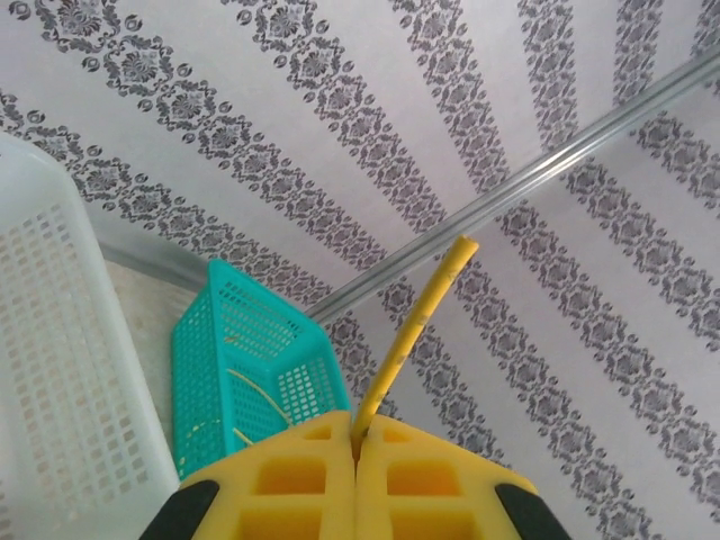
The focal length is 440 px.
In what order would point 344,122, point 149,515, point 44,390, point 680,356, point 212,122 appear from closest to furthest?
1. point 149,515
2. point 44,390
3. point 212,122
4. point 344,122
5. point 680,356

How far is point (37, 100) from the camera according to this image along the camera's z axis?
403mm

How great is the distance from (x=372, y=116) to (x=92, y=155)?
33.4 cm

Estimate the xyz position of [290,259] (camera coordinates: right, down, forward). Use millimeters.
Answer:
(-106, -25, 764)

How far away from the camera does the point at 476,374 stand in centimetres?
76.5

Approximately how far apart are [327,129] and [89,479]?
44.7 cm

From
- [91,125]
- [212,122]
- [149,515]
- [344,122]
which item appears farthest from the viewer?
[344,122]

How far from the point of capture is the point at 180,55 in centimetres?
42.3

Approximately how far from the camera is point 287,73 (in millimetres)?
482

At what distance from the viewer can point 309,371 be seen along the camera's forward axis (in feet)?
2.227

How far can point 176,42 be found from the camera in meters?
0.411

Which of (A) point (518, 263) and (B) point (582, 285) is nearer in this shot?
(B) point (582, 285)

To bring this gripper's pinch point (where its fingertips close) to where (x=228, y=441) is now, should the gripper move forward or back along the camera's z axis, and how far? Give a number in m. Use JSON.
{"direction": "forward", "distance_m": 0.286}

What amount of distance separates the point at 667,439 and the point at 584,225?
349 millimetres

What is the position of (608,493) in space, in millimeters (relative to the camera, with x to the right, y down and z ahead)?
(367, 316, 629)

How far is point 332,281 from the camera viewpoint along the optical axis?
2.884 ft

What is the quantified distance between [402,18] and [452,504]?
0.527 meters

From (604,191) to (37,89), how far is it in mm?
807

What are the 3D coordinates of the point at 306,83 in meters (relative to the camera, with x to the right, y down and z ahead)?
(-0.052, -0.216, 0.502)

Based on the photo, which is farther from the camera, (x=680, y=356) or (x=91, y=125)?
(x=680, y=356)

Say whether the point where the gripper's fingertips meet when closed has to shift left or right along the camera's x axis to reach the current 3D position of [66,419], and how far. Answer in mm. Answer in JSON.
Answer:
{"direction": "left", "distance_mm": 215}

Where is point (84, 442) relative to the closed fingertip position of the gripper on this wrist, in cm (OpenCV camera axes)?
(-19.7, 9.0, 22.7)

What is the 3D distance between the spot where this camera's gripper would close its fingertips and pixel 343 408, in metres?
0.551

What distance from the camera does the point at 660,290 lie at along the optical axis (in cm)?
67.5

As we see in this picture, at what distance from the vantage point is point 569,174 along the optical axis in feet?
2.606

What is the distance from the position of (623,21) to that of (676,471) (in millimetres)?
630
